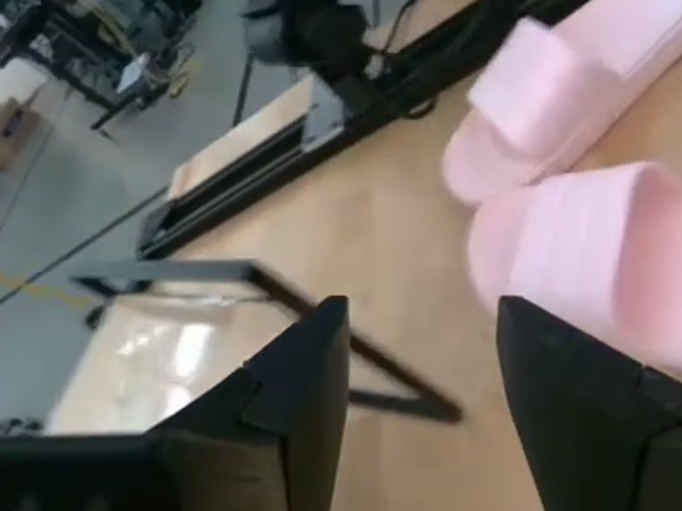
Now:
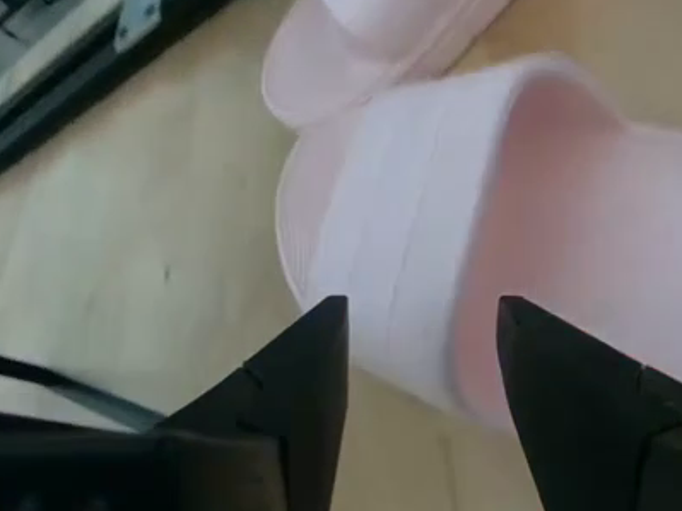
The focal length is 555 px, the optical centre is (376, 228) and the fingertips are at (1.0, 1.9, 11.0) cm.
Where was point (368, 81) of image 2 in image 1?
[522, 173]
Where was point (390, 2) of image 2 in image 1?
[542, 127]
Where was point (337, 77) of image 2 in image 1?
[501, 170]
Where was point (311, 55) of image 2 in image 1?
[481, 155]
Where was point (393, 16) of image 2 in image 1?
[544, 135]
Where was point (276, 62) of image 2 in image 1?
[451, 159]
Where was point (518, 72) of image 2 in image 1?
[635, 170]
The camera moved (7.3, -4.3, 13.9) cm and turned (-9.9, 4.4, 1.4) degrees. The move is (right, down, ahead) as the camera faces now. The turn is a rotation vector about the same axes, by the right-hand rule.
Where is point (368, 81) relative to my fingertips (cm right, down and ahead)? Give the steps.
In image 1: (522, 173)
Lens distortion: small
Without the rotation = (522, 173) rotated by (9.9, -4.4, -1.4) degrees = (479, 72)
Shift in x = 479 - 368 = 111 px
Pixels from centre = 479 - 376 = 103 px
Depth = (focal length * move right - pixels from centre * move ahead) / shift = (555 * 7.3 - 103 * 13.9) / 111 = (4051.5 - 1431.7) / 111 = 2619.8 / 111 = 23.6 cm
Right of the camera = (x - centre x) * depth / focal length = (368 - 376) * 23.6 / 555 = -0.3 cm
Down from the camera = (y - centre y) * depth / focal length = (81 - 228) * 23.6 / 555 = -6.3 cm
Offset = (right, down, depth) - fingertips = (-0.3, -6.3, 23.6) - (1.0, 1.9, 11.0) = (-1.3, -8.2, 12.6) cm
Would closing now pinch that exact spot? no
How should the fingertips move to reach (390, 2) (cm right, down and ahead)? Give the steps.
In image 1: (542, 127)
Lens distortion: small
Without the rotation = (542, 127) rotated by (9.9, -4.4, -1.4) degrees = (499, 23)
Shift in x = 499 - 390 = 109 px
Pixels from centre = 499 - 376 = 123 px
Depth = (focal length * move right - pixels from centre * move ahead) / shift = (555 * 7.3 - 123 * 13.9) / 109 = (4051.5 - 1709.7) / 109 = 2341.8 / 109 = 21.5 cm
Right of the camera = (x - centre x) * depth / focal length = (390 - 376) * 21.5 / 555 = 0.5 cm
Down from the camera = (y - centre y) * depth / focal length = (2 - 228) * 21.5 / 555 = -8.8 cm
Offset = (right, down, depth) - fingertips = (0.5, -8.8, 21.5) - (1.0, 1.9, 11.0) = (-0.5, -10.7, 10.5) cm
Would closing now pinch that exact spot? no
